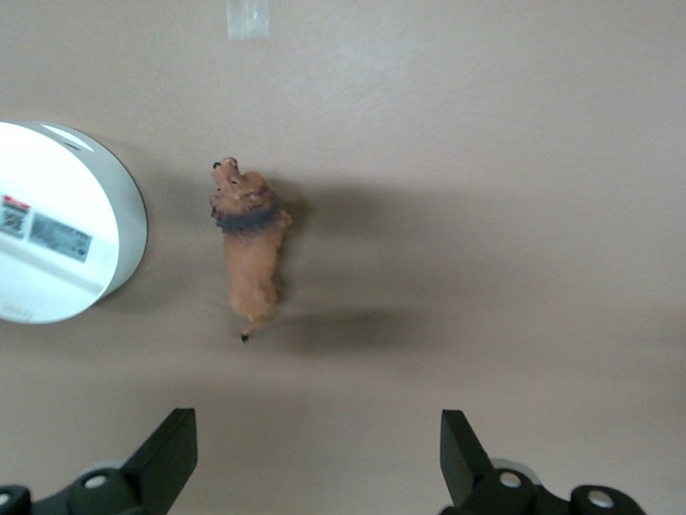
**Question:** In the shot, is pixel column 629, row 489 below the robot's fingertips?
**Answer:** yes

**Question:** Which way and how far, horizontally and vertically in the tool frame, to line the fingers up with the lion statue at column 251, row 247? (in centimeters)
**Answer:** 3.9 cm to the left, 6.5 cm up

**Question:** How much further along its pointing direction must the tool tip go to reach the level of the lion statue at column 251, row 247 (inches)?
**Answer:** 2.2 in

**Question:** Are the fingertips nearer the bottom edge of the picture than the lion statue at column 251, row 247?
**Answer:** yes

